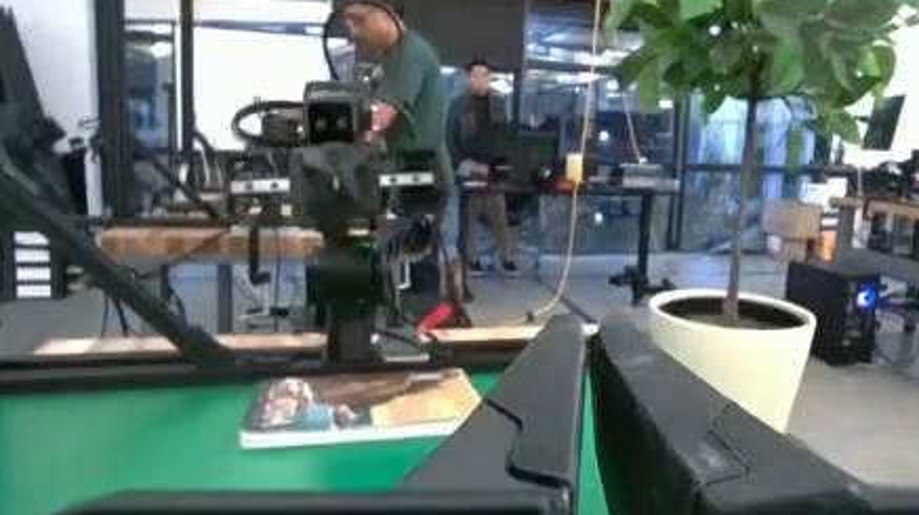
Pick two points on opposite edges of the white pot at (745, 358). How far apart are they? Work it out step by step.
True size: about 12.8 cm
Opposite edges: (648, 325), (801, 372)
Size in pixels = sqrt((801 - 648)^2 + (372 - 325)^2) = 160 px
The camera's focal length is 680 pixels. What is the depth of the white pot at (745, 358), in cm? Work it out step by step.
Distance from the camera = focal length * true size / size in pixels = 680 * 12.8 / 160 = 54.4 cm
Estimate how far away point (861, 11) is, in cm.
47.6
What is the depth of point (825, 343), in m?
3.627
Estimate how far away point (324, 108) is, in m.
0.631
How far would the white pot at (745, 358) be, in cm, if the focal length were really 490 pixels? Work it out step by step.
Distance from the camera = focal length * true size / size in pixels = 490 * 12.8 / 160 = 39.2 cm
